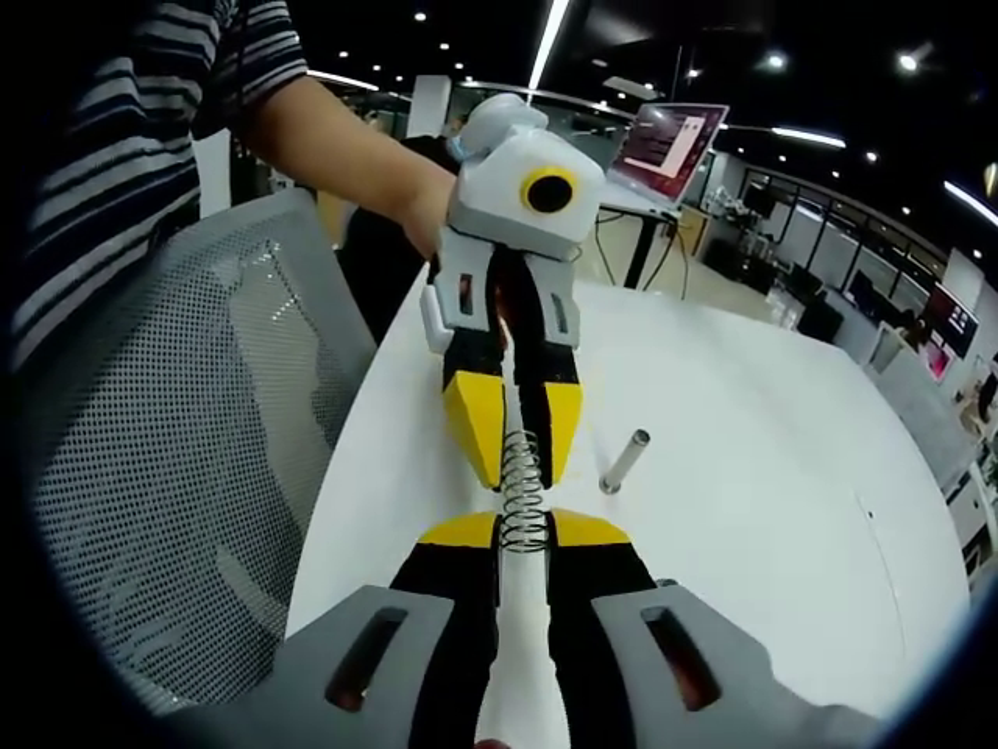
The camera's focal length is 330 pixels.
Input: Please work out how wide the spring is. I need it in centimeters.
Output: 1.6 cm
